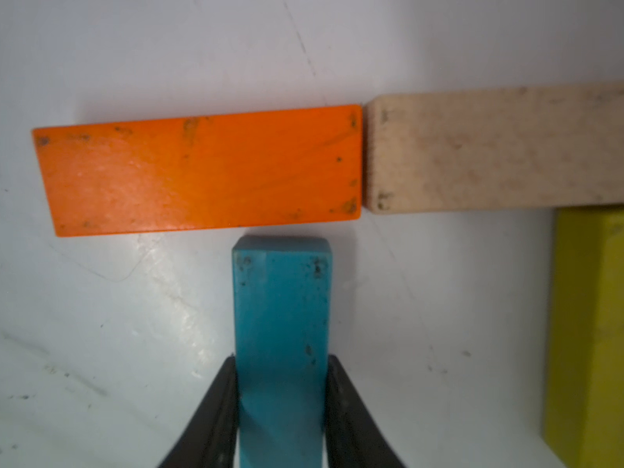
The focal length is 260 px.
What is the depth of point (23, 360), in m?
0.100
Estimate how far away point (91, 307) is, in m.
0.095
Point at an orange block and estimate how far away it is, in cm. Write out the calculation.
Pixel: (197, 170)
Endpoints: (44, 185), (362, 161)
Span in pixels = sqrt((362 - 44)**2 + (185 - 161)**2) = 319 px
Physical span ~ 8.7 cm
Distance = focal length * physical span / span in pixels = 260 * 8.7 / 319 = 7.1 cm
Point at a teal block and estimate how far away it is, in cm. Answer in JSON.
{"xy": [280, 316], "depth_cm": 7.4}
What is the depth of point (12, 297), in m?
0.094
